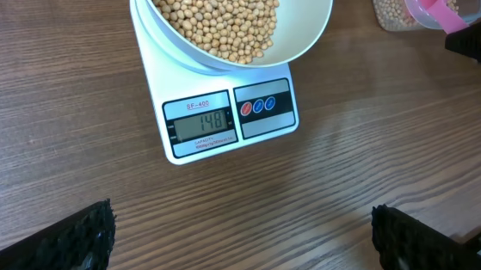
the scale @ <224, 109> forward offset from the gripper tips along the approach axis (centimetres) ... 19.0
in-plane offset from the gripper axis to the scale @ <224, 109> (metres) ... left by 0.027, down by 0.044
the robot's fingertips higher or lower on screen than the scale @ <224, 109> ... lower
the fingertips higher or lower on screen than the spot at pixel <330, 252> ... higher
